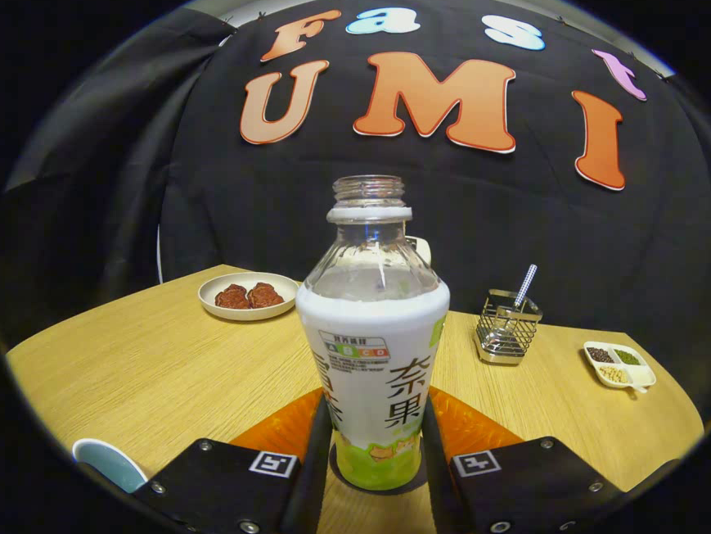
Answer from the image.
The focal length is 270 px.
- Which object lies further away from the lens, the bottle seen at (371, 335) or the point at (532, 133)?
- The point at (532, 133), by depth.
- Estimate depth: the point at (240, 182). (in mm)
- Depth: 666 mm.
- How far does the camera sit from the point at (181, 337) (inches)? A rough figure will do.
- Depth: 12 in.
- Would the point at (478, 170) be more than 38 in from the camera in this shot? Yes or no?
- no
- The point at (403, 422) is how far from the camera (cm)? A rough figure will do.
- It's roughly 9 cm from the lens.
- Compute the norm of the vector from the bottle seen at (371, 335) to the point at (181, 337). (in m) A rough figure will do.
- 0.36 m
